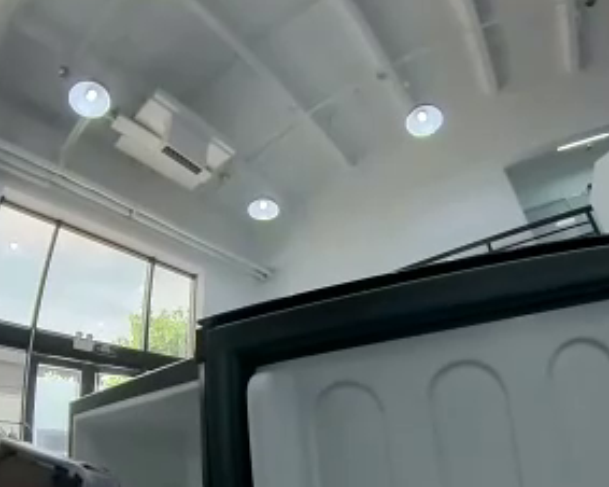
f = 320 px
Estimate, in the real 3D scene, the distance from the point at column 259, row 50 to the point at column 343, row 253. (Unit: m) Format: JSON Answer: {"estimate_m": 3.13}
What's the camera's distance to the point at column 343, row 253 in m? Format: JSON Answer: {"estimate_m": 5.36}
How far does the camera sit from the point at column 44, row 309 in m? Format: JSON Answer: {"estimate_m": 3.46}
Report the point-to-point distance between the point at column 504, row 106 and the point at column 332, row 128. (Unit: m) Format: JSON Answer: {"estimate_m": 2.65}
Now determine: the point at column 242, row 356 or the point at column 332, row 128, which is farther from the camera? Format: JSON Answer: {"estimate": "point at column 332, row 128"}
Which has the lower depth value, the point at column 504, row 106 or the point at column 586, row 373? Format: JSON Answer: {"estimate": "point at column 586, row 373"}
